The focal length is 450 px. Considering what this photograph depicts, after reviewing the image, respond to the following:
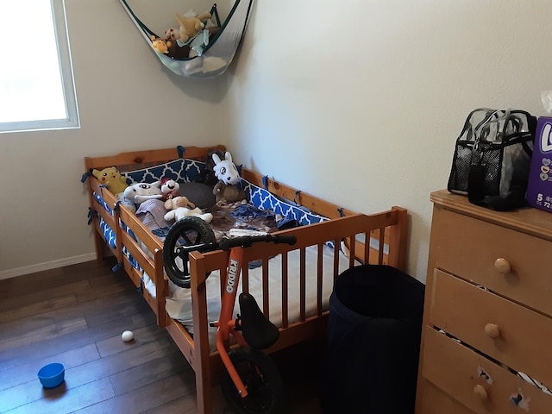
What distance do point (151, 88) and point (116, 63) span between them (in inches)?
11.0

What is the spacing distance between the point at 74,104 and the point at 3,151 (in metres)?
0.54

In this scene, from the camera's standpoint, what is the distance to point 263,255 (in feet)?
5.23

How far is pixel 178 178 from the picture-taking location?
128 inches

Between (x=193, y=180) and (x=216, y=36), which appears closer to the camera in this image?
(x=216, y=36)

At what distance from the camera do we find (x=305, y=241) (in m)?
1.69

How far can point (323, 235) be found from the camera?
5.68 feet

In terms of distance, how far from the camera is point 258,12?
2.71 m

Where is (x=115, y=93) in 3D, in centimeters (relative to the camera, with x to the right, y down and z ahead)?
(-110, -77, 305)

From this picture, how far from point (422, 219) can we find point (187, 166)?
197 cm

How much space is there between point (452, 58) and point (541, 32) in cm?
31

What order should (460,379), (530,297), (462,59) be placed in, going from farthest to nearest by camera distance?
(462,59), (460,379), (530,297)

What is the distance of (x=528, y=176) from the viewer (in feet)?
3.90

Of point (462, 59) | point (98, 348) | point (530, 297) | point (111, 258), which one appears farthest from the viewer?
point (111, 258)

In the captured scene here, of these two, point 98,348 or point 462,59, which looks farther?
point 98,348

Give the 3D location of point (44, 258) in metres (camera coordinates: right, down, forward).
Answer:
(-1.59, 0.35, 3.07)

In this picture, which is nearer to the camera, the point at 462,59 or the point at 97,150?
the point at 462,59

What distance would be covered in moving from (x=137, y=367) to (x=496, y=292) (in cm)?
159

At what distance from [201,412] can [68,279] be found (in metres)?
1.70

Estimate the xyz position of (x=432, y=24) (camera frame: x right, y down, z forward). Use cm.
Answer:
(57, -67, 163)

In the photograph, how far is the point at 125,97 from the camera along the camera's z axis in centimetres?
309

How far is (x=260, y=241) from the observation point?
1.55 metres

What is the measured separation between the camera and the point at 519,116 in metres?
1.27
